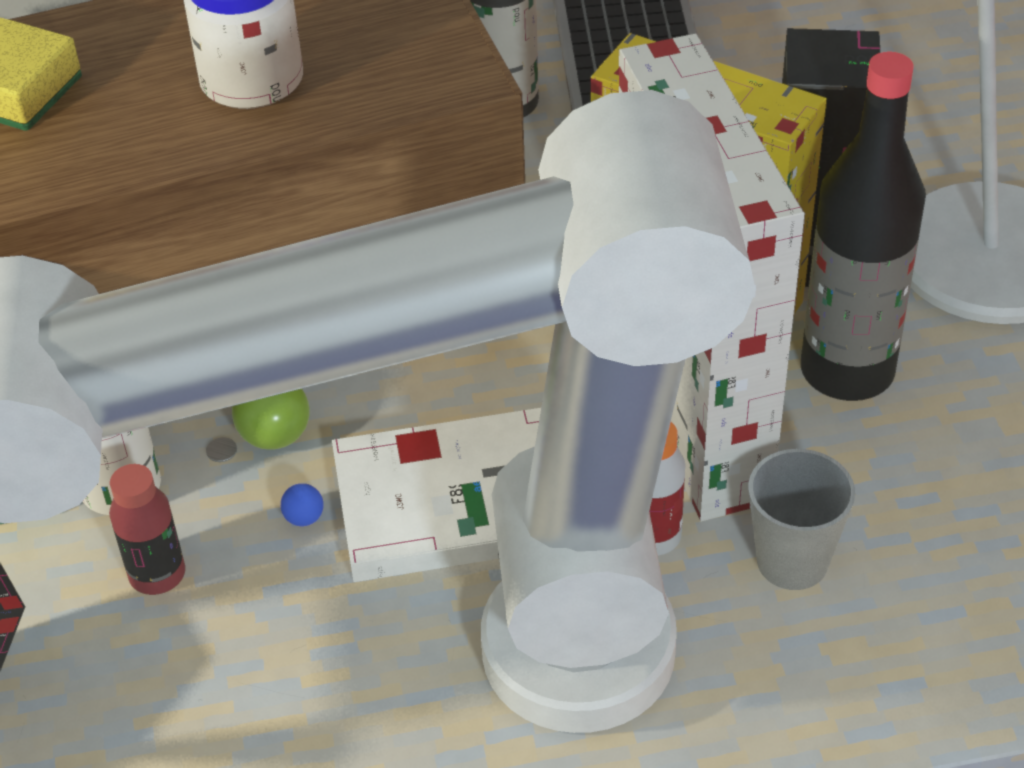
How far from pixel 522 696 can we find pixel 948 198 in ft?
2.051

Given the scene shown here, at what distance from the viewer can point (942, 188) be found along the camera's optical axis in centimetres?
163.3

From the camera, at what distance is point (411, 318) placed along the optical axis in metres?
1.023

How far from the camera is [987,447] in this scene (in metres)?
1.456

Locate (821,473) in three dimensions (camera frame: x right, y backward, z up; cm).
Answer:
(22.2, -135.5, -6.4)

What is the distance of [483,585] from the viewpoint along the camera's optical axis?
1.382 metres

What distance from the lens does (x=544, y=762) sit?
1.280 m

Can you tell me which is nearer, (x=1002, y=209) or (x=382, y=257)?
(x=382, y=257)

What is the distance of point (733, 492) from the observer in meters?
1.401

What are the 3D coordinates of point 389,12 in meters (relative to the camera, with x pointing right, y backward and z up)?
(-0.096, -1.478, 0.290)

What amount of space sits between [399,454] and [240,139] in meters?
0.265

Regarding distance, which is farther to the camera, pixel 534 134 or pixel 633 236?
pixel 534 134

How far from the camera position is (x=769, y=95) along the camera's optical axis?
1414mm

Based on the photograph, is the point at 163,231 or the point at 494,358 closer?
the point at 163,231

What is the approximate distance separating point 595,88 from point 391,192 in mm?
176

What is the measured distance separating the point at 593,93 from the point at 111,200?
0.374 metres

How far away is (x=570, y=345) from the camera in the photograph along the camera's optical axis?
1080 mm

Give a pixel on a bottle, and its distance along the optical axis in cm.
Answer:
[145, 531], 133.3 cm
